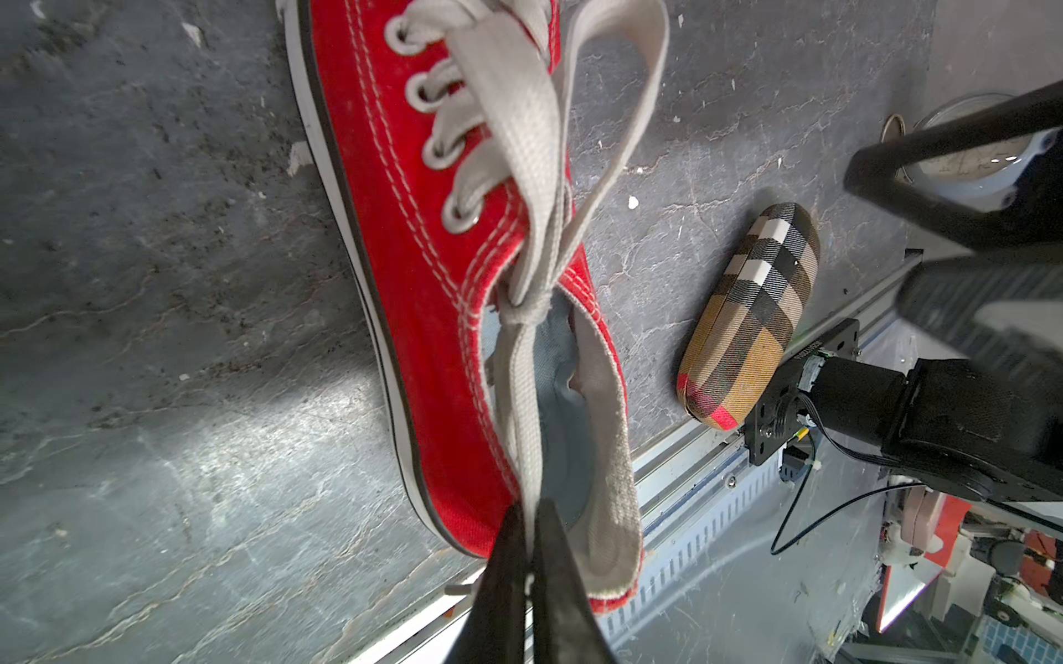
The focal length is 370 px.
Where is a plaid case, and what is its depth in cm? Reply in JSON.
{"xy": [751, 316], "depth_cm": 23.9}
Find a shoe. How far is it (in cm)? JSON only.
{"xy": [433, 107], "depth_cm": 8.6}
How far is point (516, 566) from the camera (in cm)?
7.5
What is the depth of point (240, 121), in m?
0.117
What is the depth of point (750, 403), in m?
0.247
